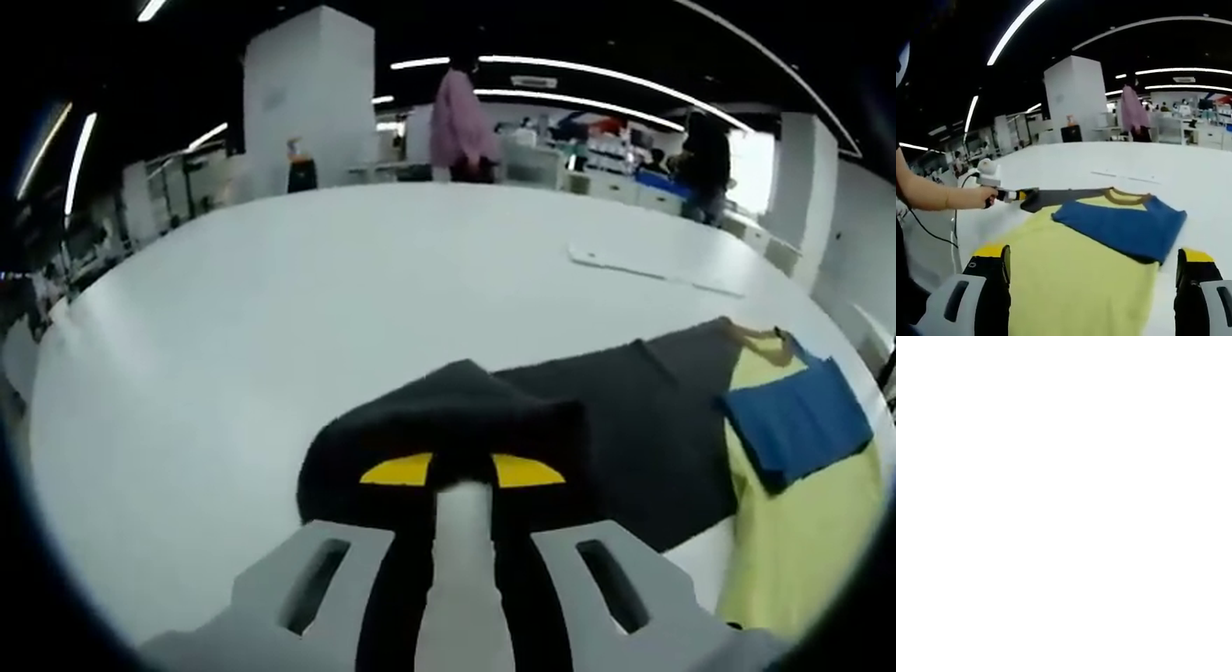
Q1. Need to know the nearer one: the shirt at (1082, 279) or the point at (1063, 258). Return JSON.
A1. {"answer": "shirt at (1082, 279)"}

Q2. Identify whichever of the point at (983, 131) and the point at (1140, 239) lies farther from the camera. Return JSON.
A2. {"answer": "point at (983, 131)"}

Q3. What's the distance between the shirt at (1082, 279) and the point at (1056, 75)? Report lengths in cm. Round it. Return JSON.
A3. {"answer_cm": 369}

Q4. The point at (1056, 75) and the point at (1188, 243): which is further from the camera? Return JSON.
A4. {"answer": "point at (1056, 75)"}

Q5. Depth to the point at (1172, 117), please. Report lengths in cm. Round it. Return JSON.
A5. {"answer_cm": 164}

